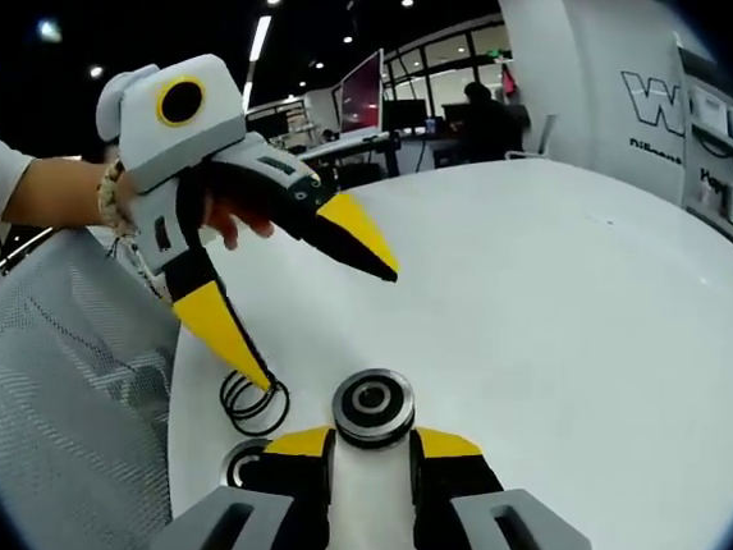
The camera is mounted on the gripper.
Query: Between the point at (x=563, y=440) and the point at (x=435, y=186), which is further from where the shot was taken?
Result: The point at (x=435, y=186)
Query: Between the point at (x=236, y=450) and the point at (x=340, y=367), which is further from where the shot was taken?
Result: The point at (x=340, y=367)
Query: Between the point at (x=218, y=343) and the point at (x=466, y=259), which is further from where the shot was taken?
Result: The point at (x=466, y=259)
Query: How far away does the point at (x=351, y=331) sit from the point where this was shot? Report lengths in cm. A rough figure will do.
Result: 19 centimetres
